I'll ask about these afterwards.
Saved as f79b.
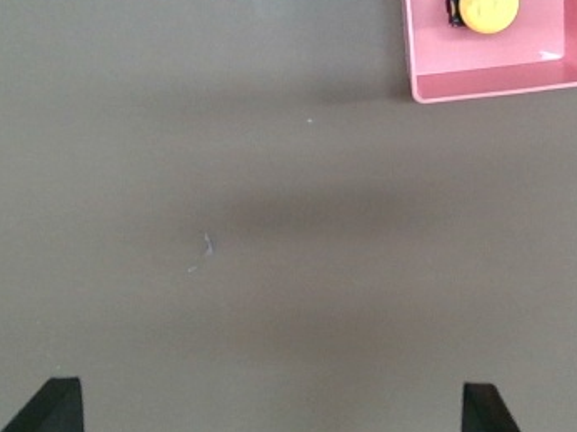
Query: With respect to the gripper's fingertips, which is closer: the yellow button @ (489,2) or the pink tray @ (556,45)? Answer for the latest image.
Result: the yellow button
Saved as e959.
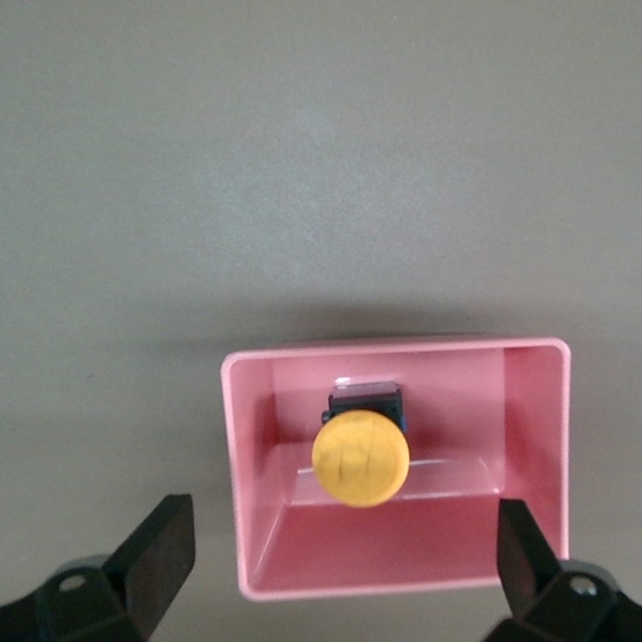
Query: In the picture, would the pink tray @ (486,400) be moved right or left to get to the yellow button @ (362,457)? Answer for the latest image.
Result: left
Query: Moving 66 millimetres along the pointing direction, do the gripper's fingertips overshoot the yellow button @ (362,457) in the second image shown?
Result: yes
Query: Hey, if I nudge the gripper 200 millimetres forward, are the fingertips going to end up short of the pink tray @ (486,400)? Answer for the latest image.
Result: no
